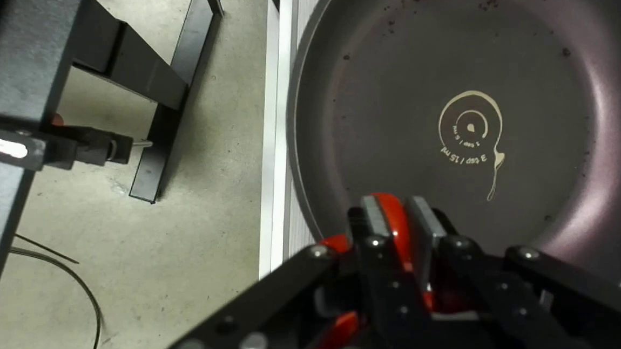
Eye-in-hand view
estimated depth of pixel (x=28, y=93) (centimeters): 24.4
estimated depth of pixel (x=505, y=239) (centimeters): 33.3
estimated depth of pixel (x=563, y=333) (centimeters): 8.0
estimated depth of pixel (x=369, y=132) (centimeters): 31.1
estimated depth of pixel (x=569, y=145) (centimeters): 34.1
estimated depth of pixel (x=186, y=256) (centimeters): 116.7
